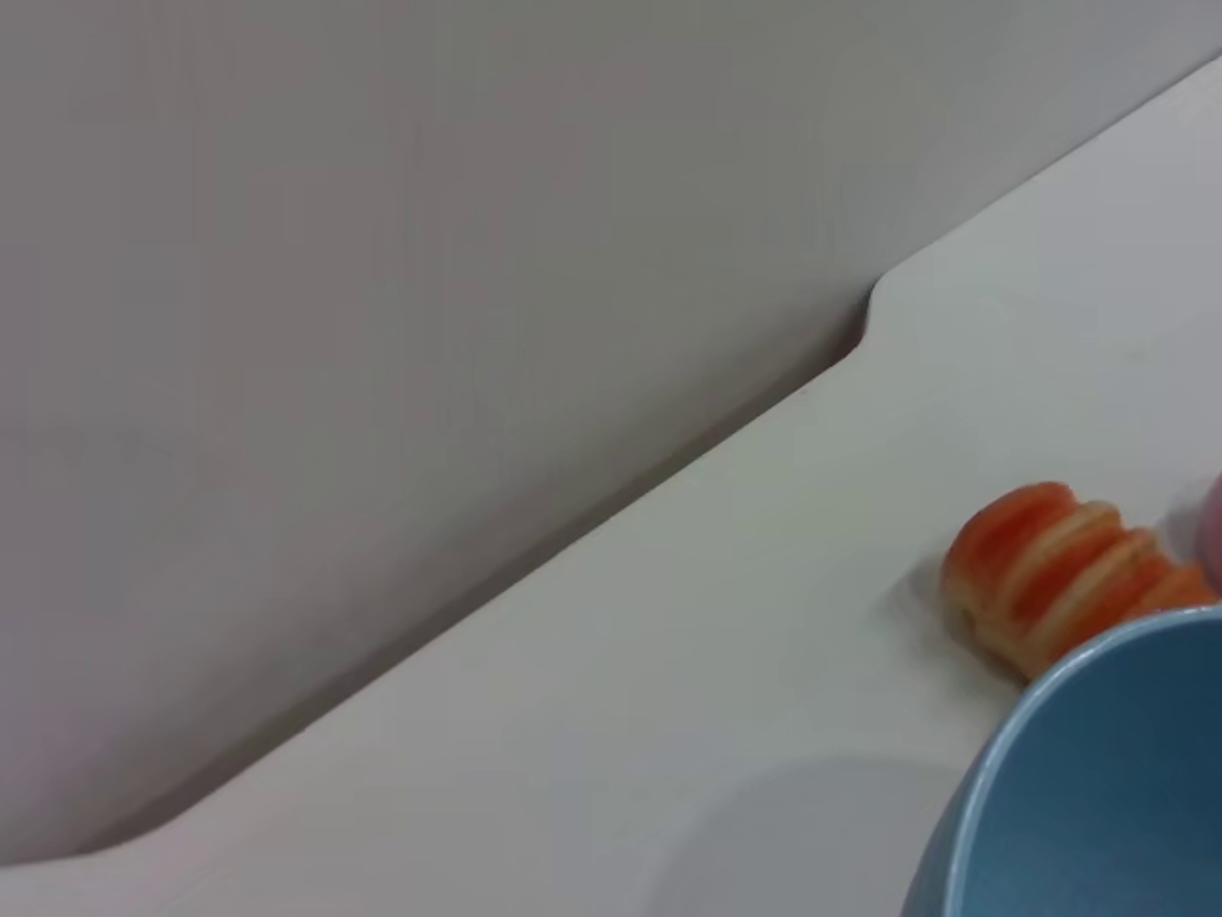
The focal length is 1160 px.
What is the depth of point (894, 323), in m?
0.473
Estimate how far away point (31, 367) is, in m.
0.238
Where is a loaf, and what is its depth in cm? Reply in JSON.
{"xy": [1064, 570], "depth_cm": 33.1}
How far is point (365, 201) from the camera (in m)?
0.275
